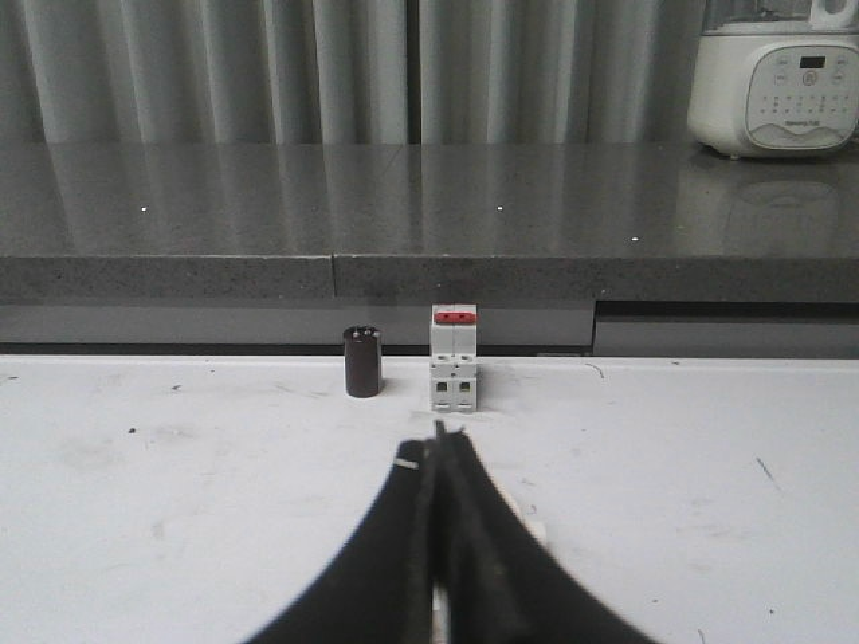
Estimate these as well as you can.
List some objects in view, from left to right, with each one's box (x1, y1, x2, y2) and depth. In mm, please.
- gray curtain: [0, 0, 703, 144], 1119 mm
- white object: [0, 356, 859, 644], 418 mm
- black cylinder: [344, 326, 381, 398], 510 mm
- white object: [430, 305, 478, 413], 503 mm
- white kitchen appliance: [689, 0, 859, 157], 863 mm

